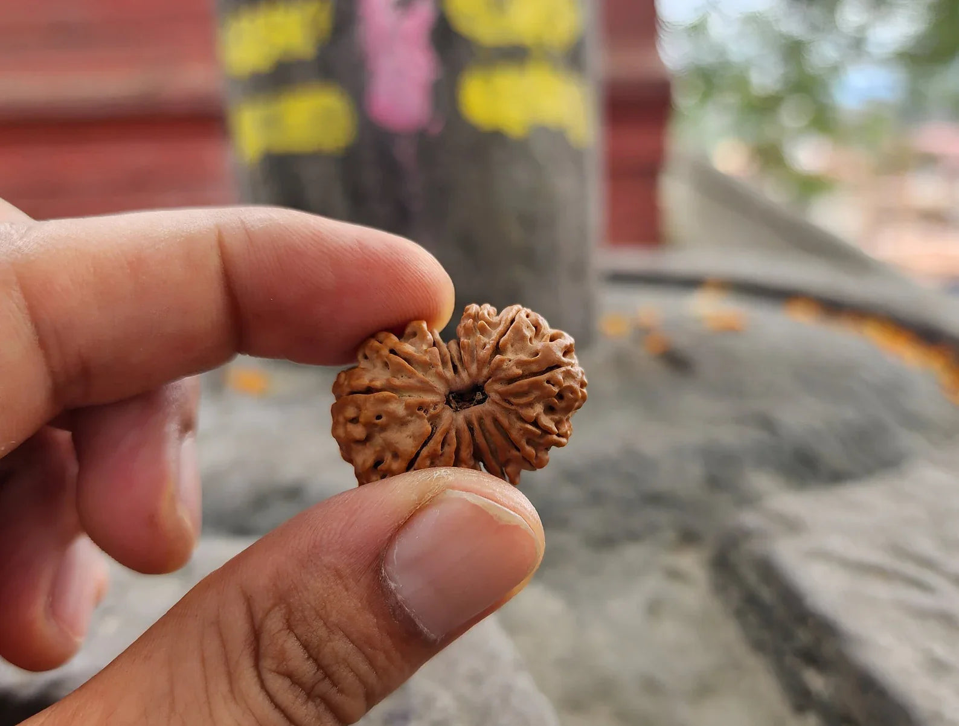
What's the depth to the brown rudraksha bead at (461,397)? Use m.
0.114 meters
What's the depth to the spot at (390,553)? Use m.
0.102 meters
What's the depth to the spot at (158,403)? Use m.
0.130 meters
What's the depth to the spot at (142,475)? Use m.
0.127 meters
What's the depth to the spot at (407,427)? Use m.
0.110 meters
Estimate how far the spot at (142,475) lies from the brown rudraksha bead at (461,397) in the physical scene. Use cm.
4.5 centimeters
